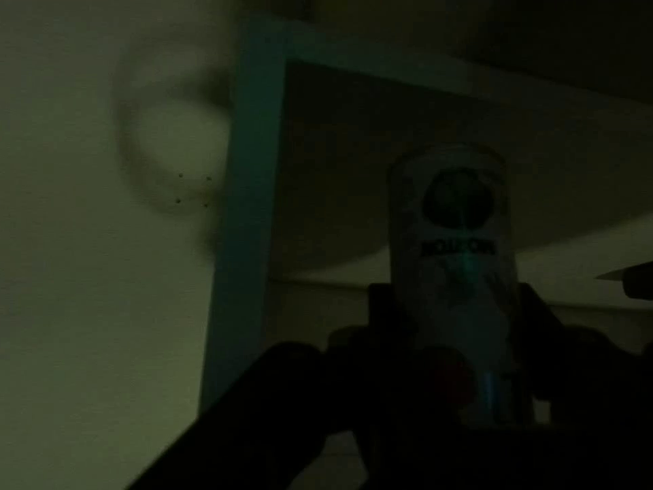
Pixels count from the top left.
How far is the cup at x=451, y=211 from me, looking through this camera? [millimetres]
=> 144 millimetres
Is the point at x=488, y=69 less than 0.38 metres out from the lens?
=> yes
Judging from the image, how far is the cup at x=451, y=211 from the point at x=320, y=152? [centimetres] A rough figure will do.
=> 7 centimetres
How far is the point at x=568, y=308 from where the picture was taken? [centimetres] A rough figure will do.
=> 58 centimetres
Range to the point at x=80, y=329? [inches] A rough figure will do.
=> 22 inches
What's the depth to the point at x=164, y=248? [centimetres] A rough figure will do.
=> 56 centimetres
